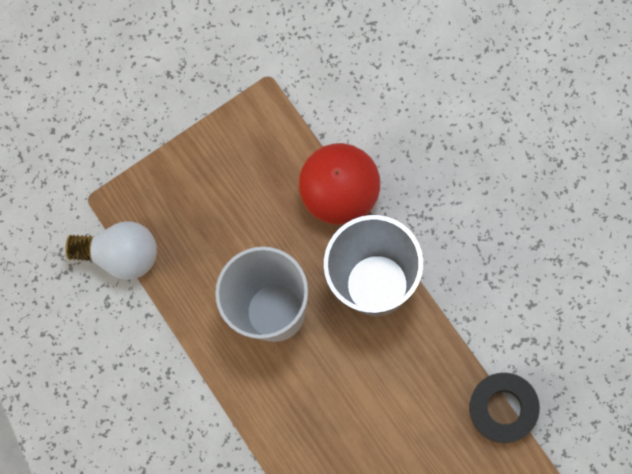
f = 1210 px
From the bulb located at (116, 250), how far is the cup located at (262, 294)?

I get 149 mm.

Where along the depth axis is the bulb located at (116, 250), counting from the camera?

Roughly 1164 mm.

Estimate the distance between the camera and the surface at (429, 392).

Its depth is about 1163 mm.

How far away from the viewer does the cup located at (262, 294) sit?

Looks like 1195 mm.

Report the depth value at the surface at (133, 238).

It's about 1167 mm away.

